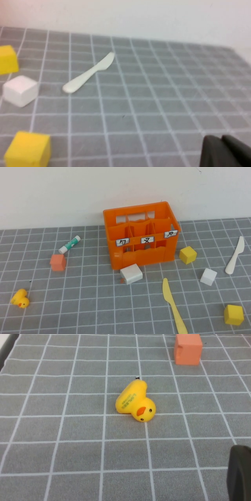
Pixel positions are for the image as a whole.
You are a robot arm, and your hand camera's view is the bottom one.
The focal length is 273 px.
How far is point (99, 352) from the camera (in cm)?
45.2
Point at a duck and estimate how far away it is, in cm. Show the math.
Location: (135, 403)
Opposite edges: (121, 392), (156, 407)
Apparent size = √((156 − 121)² + (407 − 392)²) = 38 px
Real size ≈ 4.6 cm
Depth = focal length × real size ÷ apparent size = 273 × 4.6 ÷ 38 = 33.0 cm
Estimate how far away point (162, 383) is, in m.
0.397
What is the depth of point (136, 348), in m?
0.467
